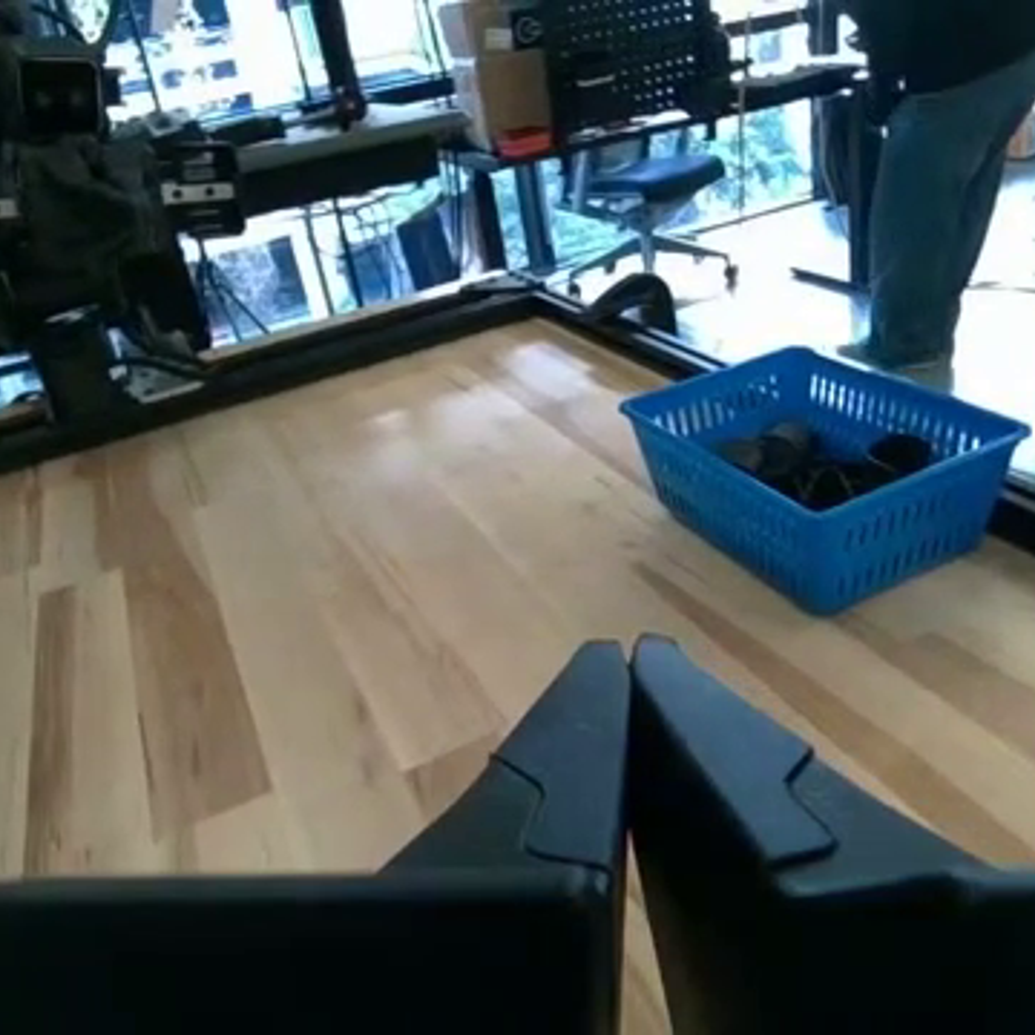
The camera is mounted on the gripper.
The distance between the camera and the blue basket at column 835, row 556 comes out to 0.35 m.
The physical width of the blue basket at column 835, row 556 comes out to 0.17 m.
